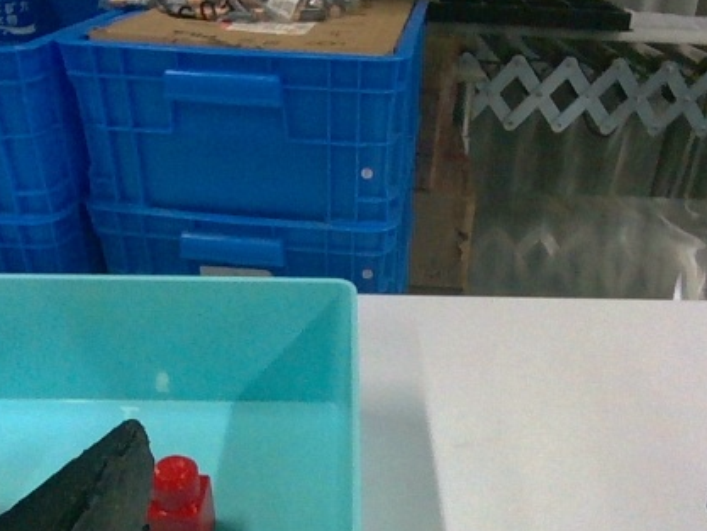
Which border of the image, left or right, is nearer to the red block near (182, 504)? left
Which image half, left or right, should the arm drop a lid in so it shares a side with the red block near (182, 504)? left
